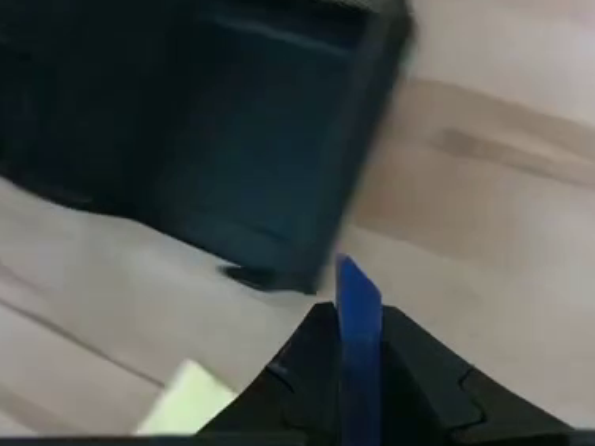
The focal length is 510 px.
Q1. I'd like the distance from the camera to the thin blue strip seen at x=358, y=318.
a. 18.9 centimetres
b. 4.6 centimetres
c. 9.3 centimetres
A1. c

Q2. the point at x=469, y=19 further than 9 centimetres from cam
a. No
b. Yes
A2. b

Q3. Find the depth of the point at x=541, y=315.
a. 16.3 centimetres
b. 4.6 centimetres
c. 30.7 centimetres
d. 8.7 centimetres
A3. a

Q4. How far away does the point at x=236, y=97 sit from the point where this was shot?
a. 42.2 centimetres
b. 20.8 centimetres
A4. b

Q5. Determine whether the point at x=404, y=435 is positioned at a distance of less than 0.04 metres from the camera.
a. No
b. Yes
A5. a

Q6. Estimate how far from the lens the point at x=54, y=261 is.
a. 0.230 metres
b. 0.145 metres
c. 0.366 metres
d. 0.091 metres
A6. a

